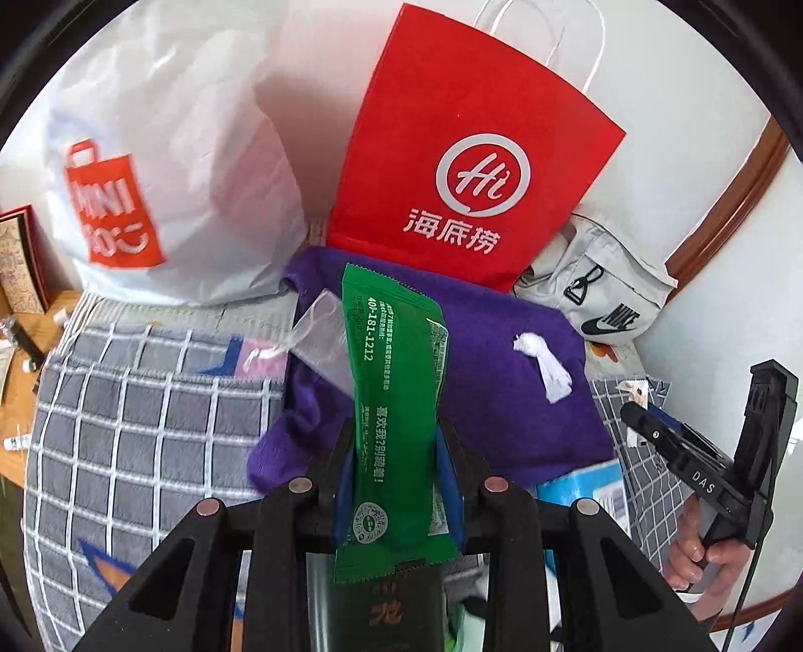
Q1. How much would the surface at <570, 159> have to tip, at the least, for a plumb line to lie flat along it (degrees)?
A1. 3

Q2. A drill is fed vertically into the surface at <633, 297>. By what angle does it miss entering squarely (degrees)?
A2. 59

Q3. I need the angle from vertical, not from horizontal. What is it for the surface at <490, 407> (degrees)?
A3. 88

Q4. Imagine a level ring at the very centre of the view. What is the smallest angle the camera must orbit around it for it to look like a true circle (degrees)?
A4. 42

